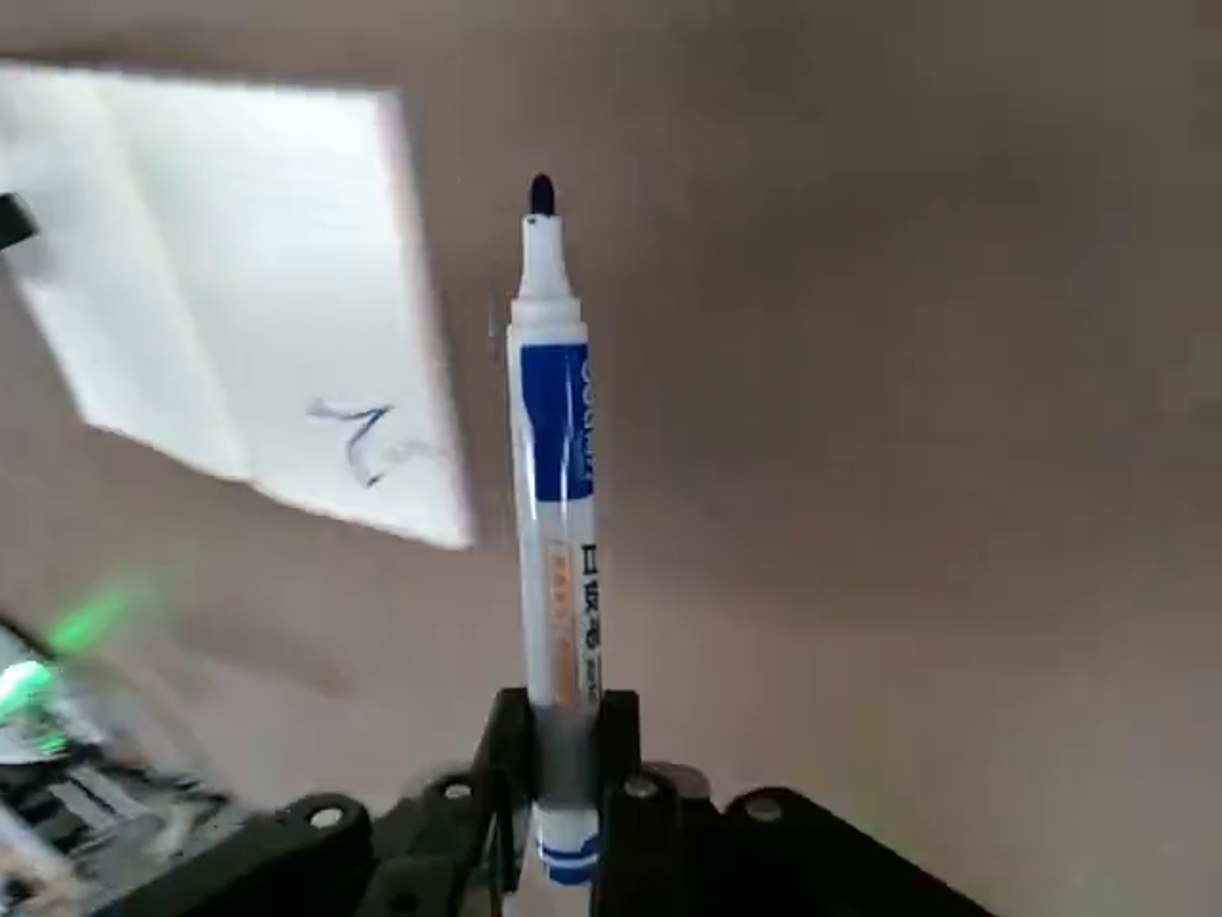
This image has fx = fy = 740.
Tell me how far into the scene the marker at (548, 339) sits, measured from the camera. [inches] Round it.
Looking through the camera, the marker at (548, 339) is about 5in away.
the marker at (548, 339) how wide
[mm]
The real-world width of the marker at (548, 339) is close to 13mm.
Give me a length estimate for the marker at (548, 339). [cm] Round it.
From one end to the other, the marker at (548, 339) is roughly 13cm.
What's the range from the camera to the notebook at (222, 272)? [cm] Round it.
The depth of the notebook at (222, 272) is 32cm.
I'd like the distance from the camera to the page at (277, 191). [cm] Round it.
The camera sees the page at (277, 191) at a depth of 28cm.
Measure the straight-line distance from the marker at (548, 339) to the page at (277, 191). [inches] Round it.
In the real scene, the marker at (548, 339) and the page at (277, 191) are separated by 9in, point to point.
